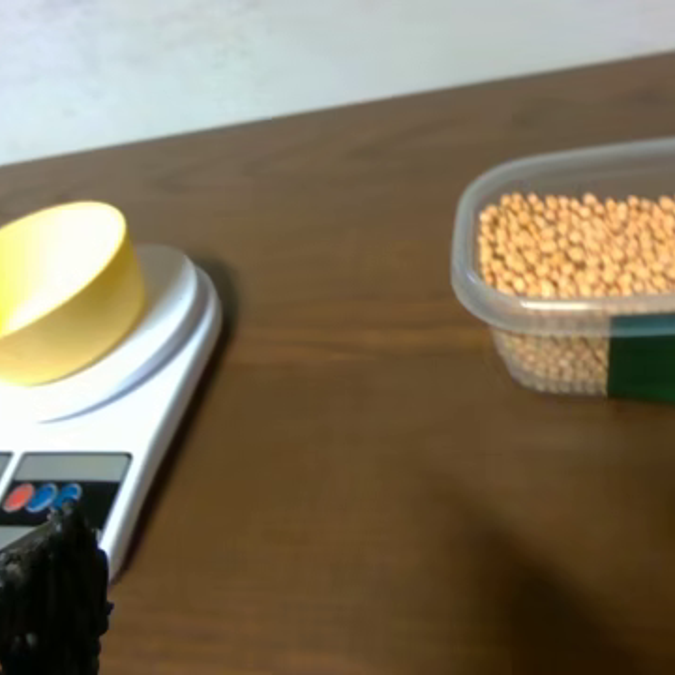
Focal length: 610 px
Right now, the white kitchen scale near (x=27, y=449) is 0.285 meters from the gripper tips.
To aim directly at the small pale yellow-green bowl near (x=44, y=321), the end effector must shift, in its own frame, down.
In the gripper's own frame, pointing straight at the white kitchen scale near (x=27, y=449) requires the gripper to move down.
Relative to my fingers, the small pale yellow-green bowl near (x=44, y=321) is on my left.
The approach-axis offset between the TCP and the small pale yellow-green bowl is 0.190 meters.
